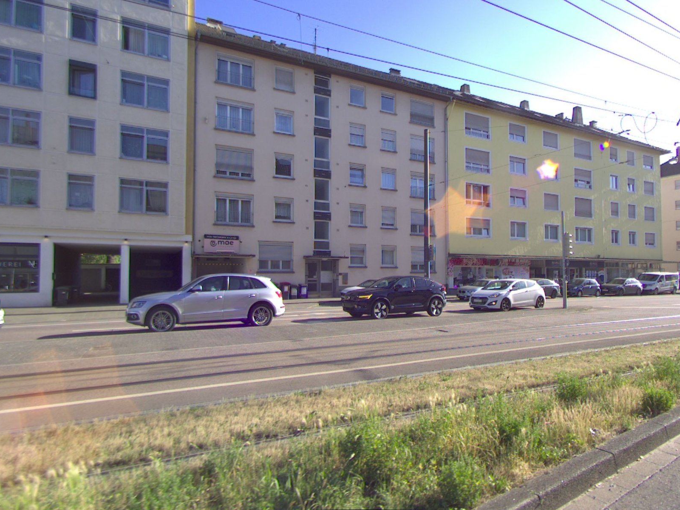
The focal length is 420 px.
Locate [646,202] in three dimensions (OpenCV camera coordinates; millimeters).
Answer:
(34433, -5652, 45081)

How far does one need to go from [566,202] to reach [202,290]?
3773cm

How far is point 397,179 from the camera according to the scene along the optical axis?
31019mm

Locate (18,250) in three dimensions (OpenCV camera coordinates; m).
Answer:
(-15.77, -0.18, 21.60)

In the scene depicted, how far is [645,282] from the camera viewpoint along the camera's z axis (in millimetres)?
36774

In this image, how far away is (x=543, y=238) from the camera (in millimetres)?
37685

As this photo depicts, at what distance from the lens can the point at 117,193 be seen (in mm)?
22993

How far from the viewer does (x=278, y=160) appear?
31.2 meters

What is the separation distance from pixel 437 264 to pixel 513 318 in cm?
1981

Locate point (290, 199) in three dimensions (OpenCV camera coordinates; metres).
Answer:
(-3.21, -3.49, 27.62)

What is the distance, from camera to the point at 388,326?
1092 cm

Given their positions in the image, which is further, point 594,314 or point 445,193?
point 445,193

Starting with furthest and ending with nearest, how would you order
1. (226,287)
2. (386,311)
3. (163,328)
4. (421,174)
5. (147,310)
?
(421,174) > (386,311) > (226,287) > (147,310) > (163,328)

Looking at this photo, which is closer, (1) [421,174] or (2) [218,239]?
(2) [218,239]

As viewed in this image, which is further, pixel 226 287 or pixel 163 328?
pixel 226 287

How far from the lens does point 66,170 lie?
877 inches

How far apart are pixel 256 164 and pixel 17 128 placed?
1168 centimetres

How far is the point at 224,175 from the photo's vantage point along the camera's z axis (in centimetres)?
2575

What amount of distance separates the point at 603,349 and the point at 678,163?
226 feet

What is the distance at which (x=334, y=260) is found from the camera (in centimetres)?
2870

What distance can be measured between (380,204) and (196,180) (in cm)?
1259

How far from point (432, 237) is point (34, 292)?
24.9m

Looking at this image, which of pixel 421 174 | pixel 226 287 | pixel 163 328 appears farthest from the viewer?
pixel 421 174
